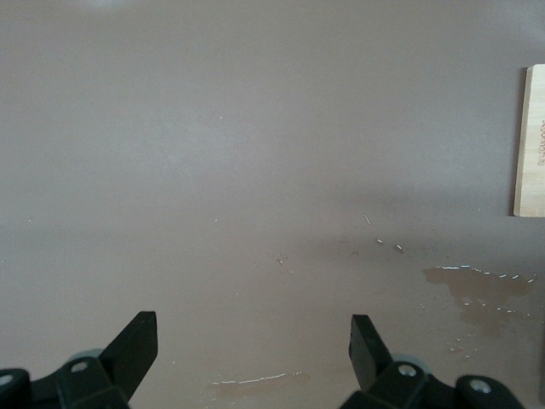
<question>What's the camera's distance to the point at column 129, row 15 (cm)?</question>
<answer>54.7 centimetres</answer>
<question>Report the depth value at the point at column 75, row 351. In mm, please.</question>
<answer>628 millimetres</answer>
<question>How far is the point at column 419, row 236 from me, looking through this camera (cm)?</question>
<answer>56.4 centimetres</answer>
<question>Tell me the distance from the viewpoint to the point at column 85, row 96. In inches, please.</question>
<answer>22.3 inches</answer>
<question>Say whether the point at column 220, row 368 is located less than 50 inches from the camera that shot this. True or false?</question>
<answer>true</answer>
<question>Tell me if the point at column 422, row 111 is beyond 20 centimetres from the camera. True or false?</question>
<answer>true</answer>
